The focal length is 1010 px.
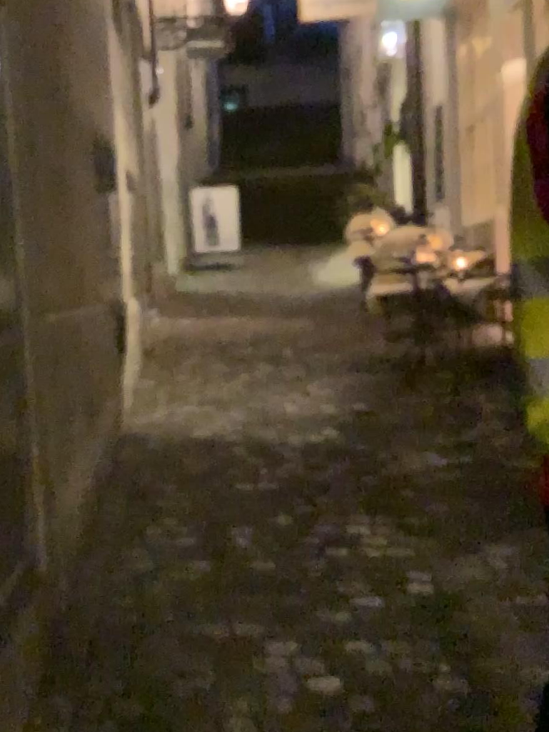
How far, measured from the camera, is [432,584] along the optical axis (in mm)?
3198

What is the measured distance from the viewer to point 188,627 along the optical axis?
2.89 meters

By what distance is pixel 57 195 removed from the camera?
3.47 meters

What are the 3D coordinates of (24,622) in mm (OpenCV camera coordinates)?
(-652, 668, 2615)

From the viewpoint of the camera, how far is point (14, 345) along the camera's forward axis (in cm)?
264

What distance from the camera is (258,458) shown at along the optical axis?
4.56 metres

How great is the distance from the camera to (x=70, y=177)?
376 centimetres

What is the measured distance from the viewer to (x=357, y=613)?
9.84 feet

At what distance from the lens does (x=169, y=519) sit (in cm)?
378

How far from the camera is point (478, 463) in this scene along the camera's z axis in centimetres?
444
